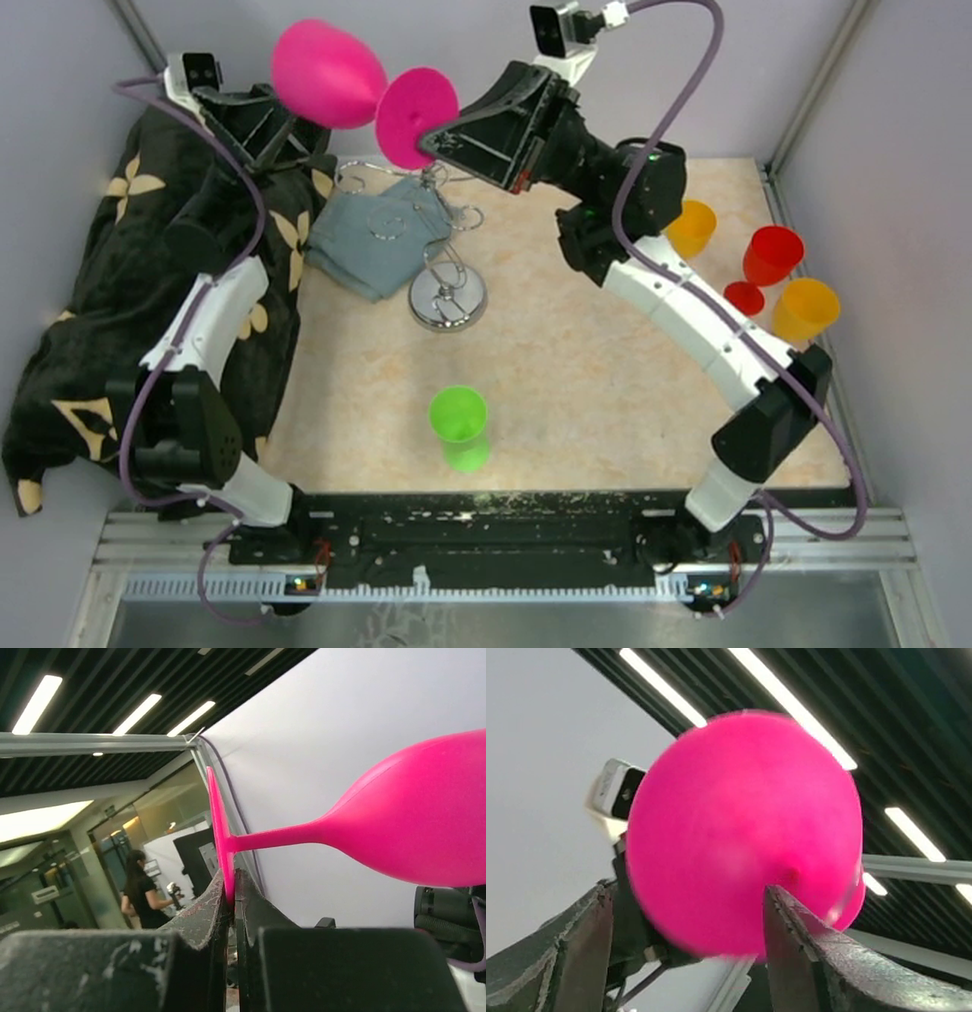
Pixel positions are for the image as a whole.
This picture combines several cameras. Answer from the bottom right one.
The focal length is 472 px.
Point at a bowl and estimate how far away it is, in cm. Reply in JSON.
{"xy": [742, 833], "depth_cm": 14.7}
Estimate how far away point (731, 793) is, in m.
0.150
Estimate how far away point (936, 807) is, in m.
2.823
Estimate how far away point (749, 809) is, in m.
0.148
